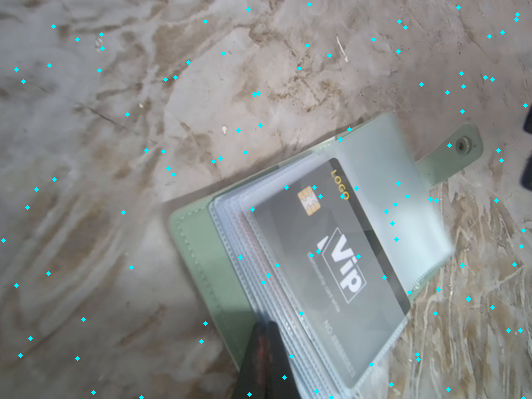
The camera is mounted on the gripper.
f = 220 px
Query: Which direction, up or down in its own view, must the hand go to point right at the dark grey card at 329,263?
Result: Up.
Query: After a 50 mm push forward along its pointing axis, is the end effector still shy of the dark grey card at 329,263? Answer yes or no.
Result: No.
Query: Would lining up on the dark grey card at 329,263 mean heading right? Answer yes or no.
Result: Yes.
